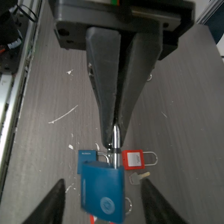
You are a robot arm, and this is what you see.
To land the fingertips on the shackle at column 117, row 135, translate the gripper 11 mm right, 28 mm up and 18 mm forward.
